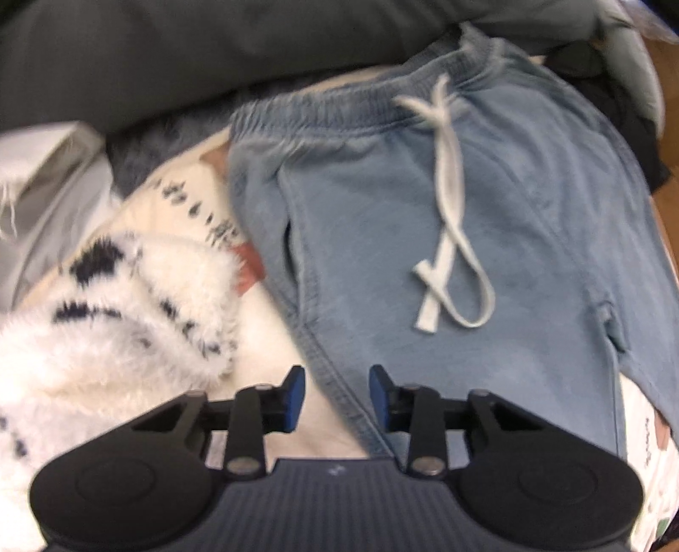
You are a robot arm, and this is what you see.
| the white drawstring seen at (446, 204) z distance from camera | 24 cm |
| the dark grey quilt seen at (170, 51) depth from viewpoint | 16 cm |
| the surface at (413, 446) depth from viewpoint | 7 cm |
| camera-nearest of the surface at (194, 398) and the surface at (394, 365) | the surface at (194, 398) |
